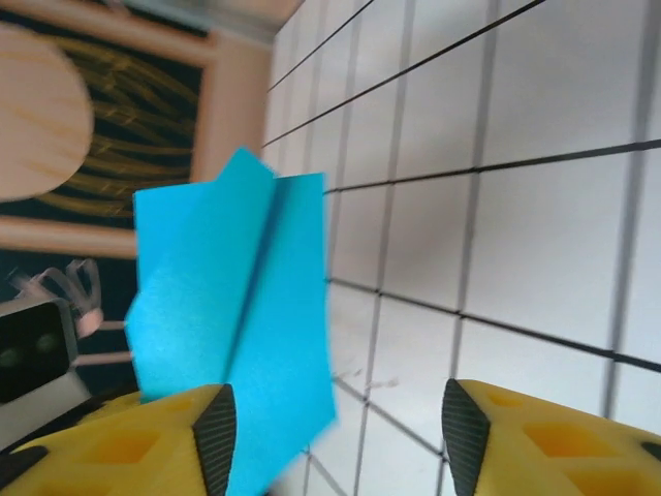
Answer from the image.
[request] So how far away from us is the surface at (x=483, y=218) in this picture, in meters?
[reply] Close to 0.270 m.
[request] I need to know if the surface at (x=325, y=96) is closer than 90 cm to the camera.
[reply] yes
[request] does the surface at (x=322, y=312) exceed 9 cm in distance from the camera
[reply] yes
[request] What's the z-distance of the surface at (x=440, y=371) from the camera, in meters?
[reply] Approximately 0.293 m.
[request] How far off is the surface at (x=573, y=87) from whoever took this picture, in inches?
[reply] It's 8.7 in away.
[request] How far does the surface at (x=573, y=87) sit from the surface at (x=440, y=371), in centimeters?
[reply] Estimated: 19.8 cm.
